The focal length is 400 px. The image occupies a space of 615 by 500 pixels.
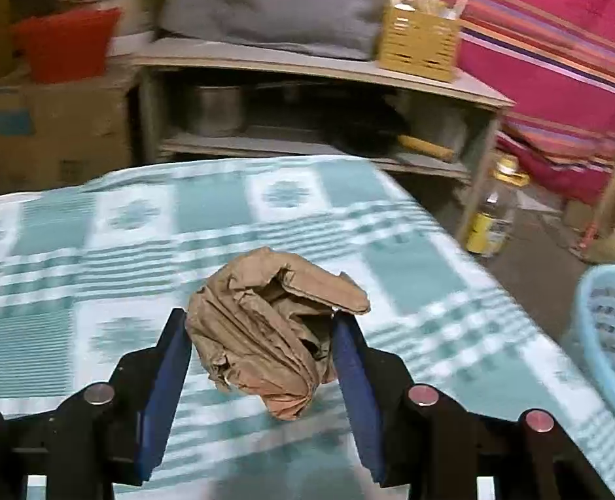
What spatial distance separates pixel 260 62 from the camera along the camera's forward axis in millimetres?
668

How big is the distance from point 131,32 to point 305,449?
3.046ft

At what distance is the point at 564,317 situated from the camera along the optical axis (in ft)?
3.491

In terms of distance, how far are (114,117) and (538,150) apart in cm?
133.4

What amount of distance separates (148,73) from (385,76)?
450mm

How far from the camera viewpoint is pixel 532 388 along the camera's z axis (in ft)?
0.838

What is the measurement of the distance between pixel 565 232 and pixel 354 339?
68.15 inches

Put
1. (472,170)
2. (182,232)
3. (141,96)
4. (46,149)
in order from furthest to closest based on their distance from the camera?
(472,170) > (141,96) > (46,149) > (182,232)

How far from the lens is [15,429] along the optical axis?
60mm

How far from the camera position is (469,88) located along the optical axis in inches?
29.87

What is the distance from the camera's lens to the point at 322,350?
4.61 inches

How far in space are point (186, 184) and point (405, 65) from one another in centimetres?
54.5

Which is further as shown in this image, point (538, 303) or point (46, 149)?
point (538, 303)

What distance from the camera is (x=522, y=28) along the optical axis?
3.148 ft

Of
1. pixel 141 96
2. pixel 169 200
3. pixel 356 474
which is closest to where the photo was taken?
pixel 356 474

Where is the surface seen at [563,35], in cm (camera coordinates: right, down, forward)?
(85.4, -65.7, 97.2)

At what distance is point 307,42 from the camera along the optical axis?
2.455 ft

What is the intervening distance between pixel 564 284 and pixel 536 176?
1.358 feet

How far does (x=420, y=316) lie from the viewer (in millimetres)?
309

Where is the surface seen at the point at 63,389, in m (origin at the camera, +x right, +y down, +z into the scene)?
(-0.151, 0.092, 0.212)

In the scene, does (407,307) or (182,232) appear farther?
(182,232)

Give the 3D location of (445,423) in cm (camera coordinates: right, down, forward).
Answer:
(2.7, 3.3, 6.8)

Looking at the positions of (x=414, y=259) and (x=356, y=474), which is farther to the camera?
(x=414, y=259)
